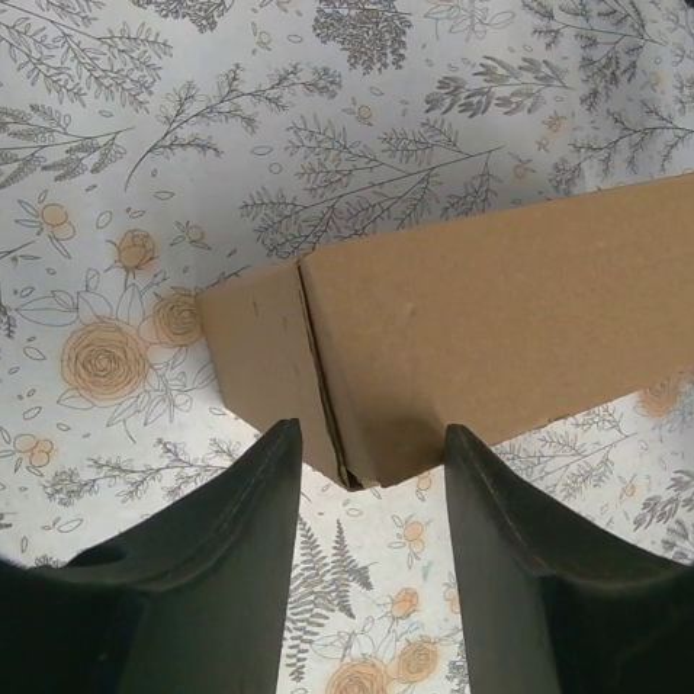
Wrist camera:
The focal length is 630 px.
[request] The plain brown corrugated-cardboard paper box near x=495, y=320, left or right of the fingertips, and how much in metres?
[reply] right 0.031
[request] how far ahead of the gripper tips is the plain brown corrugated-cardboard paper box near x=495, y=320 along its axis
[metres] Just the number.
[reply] 0.031
